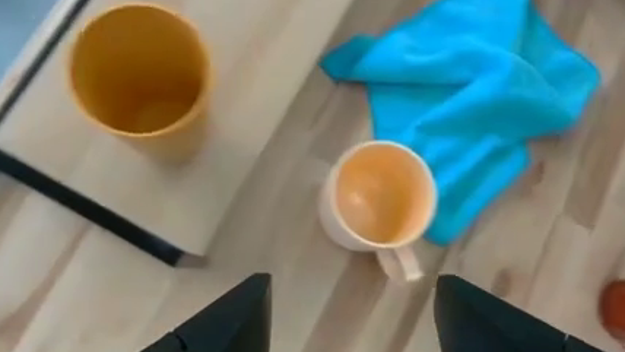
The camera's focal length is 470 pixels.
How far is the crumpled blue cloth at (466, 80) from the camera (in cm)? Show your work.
True size ≈ 19.9 cm
Opposite edges: (423, 9), (522, 170)
Size in the image = √((522 - 423)² + (170 - 9)²) = 189 px
Distance = focal length × true size / size in the image = 470 × 19.9 / 189 = 49.5 cm
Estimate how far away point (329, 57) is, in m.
0.477
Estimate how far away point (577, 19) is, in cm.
53.9
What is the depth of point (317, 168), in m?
0.466
